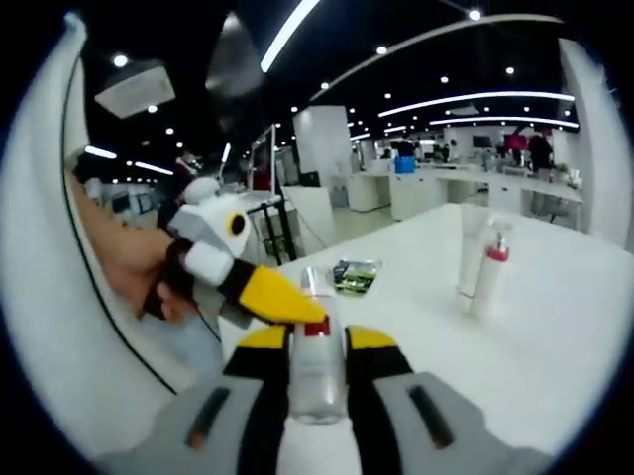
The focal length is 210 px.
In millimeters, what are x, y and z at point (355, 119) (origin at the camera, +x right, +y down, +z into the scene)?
(1007, -3180, 5000)

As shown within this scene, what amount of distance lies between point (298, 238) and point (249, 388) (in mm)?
2185

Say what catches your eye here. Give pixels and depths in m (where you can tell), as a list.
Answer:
- white tube [470,249]: 0.262 m
- clear bottle [317,381]
- red-capped bottle [492,277]: 0.223 m

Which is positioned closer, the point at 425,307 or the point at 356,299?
the point at 425,307

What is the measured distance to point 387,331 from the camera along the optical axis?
0.300 m

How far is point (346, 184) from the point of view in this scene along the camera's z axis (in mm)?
4134

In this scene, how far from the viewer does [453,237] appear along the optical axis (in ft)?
1.878

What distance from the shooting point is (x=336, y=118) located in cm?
438.7

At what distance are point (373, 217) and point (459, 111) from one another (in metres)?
4.359

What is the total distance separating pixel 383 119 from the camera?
16.604 feet

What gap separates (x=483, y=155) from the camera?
384.8 cm

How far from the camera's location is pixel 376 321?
12.90 inches

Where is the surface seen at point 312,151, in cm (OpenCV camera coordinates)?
(-13.5, -190.3, 448.5)

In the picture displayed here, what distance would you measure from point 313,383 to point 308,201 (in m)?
2.083

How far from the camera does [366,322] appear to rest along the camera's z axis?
331mm

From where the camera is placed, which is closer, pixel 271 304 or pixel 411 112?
pixel 271 304

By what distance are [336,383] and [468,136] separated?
6.378m

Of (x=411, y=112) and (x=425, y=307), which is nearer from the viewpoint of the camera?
(x=425, y=307)
